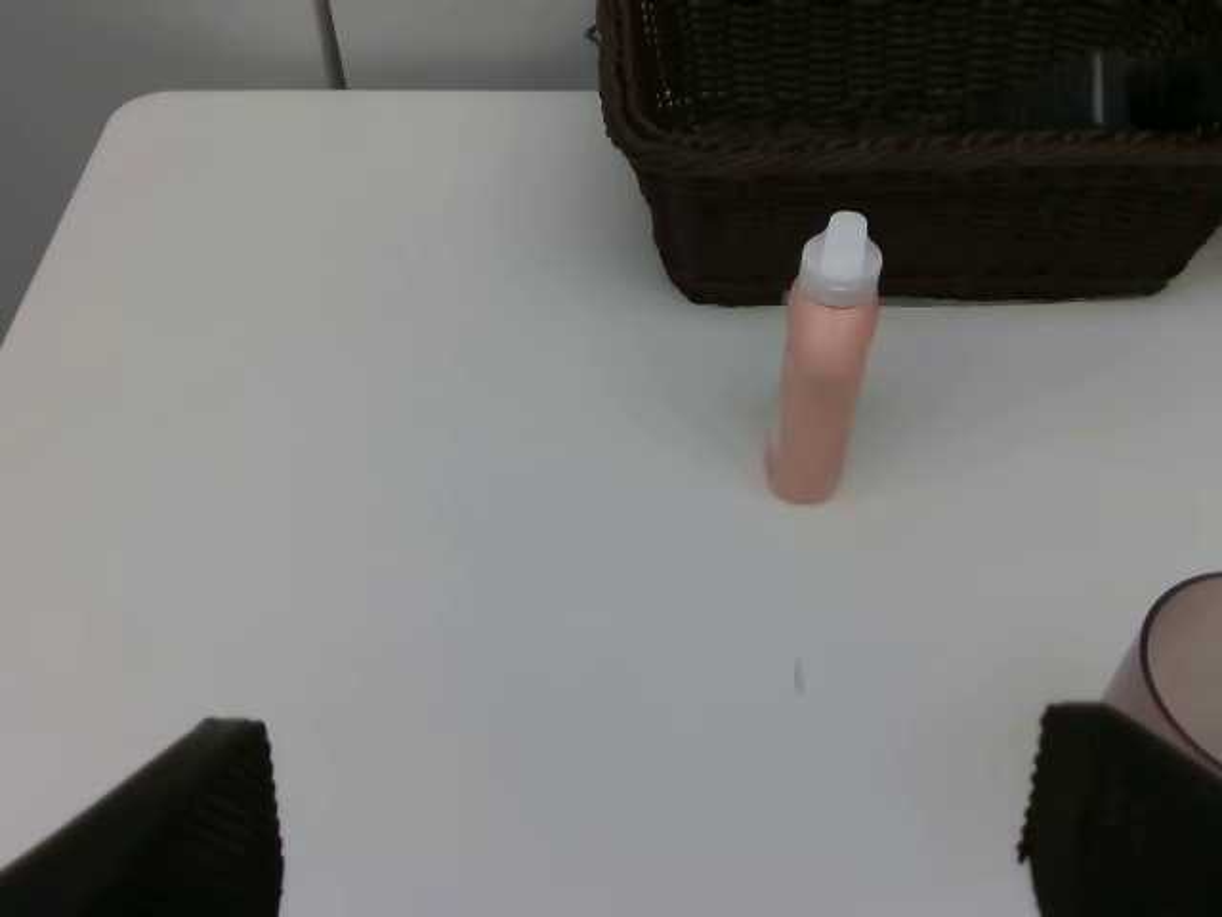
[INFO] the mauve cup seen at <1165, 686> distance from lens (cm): 32.3
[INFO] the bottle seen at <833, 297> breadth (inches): 1.1
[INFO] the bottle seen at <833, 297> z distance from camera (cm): 39.3
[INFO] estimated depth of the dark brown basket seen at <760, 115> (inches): 24.5
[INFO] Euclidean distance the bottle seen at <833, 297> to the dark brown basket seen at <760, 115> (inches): 10.4
